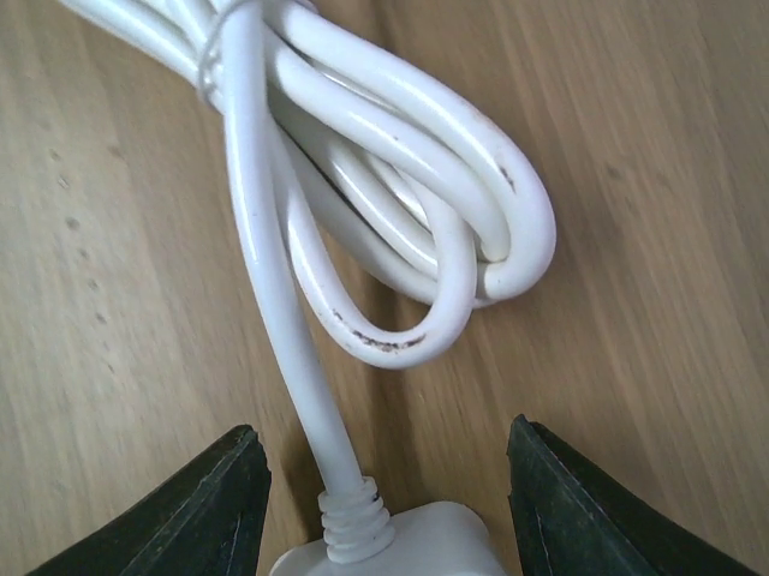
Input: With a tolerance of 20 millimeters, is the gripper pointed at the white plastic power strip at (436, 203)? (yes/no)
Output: no
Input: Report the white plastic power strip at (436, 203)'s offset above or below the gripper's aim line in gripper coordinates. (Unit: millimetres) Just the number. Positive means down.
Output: -47
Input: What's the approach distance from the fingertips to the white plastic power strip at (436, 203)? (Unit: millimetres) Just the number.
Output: 15
